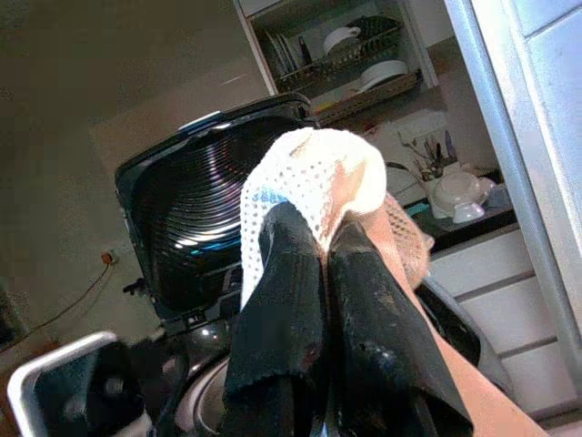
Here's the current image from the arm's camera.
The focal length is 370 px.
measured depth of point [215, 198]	33.5 inches
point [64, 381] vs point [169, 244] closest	Point [64, 381]
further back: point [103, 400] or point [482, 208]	Point [482, 208]
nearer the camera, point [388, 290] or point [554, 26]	Point [388, 290]
